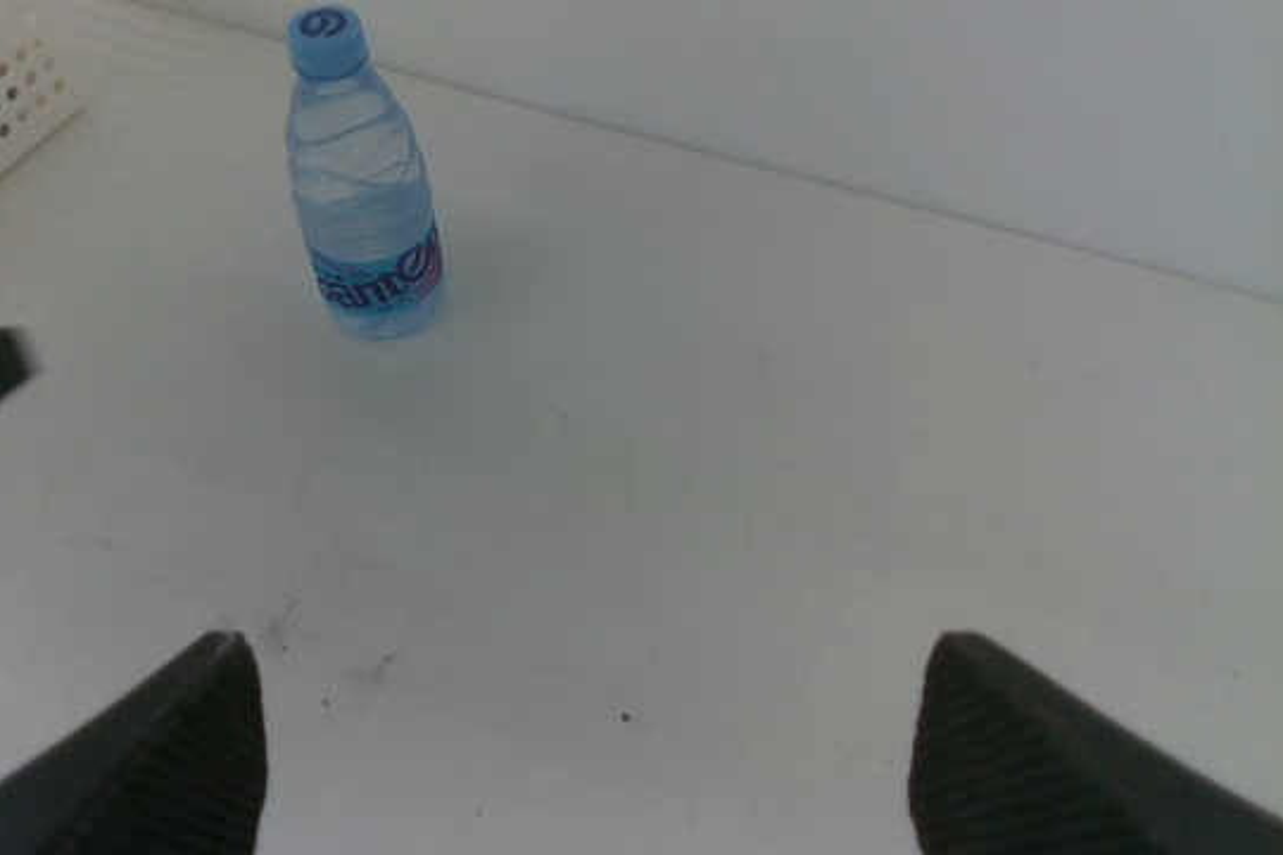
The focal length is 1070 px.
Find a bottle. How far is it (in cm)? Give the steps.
Position in the image: (364, 203)
Edge pixels: (293, 186), (420, 158)
Size in pixels = sqrt((420 - 293)**2 + (186 - 158)**2) = 130 px
True size ~ 6.1 cm
Depth = focal length * true size / size in pixels = 1070 * 6.1 / 130 = 50.2 cm
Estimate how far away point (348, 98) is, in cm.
46.3
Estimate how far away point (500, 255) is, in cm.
60.0
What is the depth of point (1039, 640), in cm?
45.1
